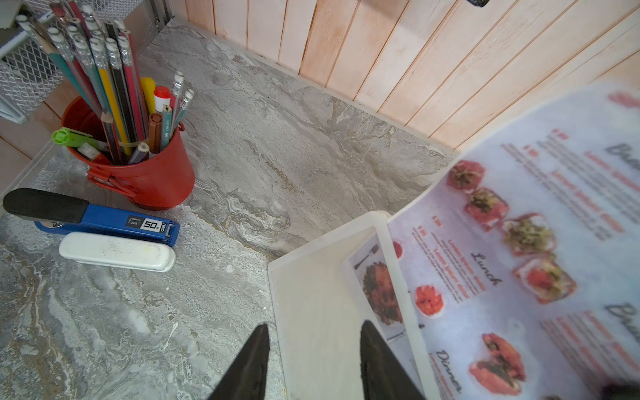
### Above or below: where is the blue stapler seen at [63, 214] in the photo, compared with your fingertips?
above

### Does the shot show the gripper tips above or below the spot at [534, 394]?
above

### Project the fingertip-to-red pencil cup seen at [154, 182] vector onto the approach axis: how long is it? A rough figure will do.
17 centimetres

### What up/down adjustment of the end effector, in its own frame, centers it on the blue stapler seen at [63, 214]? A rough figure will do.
3 centimetres down

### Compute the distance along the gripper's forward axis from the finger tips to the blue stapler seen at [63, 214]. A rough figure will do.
15 centimetres

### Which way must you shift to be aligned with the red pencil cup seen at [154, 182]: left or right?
left

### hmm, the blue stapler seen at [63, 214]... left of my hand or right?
left

